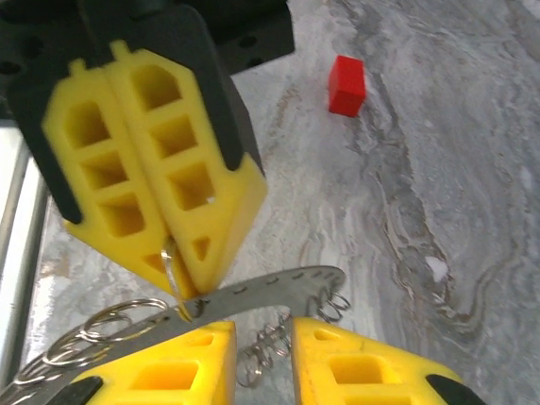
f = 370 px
Question: If I'm looking through this camera, how far away is the point at x=331, y=90?
A. 38.3 cm
B. 83.4 cm
C. 56.5 cm
Answer: A

Question: What's the spatial distance between the point at x=86, y=293 and the point at x=173, y=380?
A. 8.5 cm
B. 18.5 cm
Answer: B

Question: What distance is the point at x=175, y=267 from the camera at?
A. 9.4 cm
B. 19.8 cm
Answer: A

Question: How far back from the lens is the point at x=209, y=234?
A. 2.0 cm
B. 0.9 cm
C. 9.2 cm
D. 4.3 cm
Answer: C

Question: Is the point at x=218, y=353 located more distant from the camera compared to the point at x=1, y=255?
A. Yes
B. No
Answer: B

